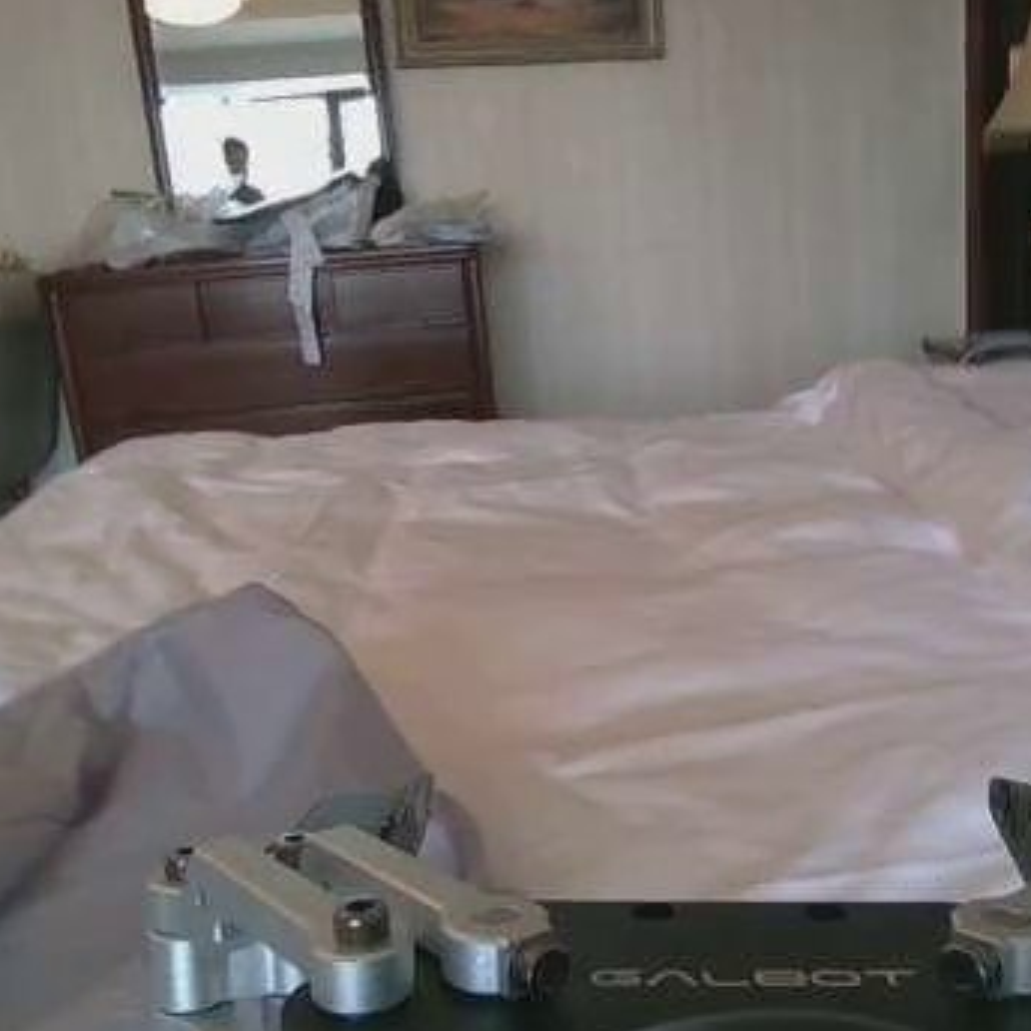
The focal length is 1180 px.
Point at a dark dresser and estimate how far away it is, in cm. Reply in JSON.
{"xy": [172, 343], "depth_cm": 319.0}
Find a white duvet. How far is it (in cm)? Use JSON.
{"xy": [717, 654], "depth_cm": 83.8}
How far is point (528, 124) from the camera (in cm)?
361.6
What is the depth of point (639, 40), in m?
3.585
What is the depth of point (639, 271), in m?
3.770
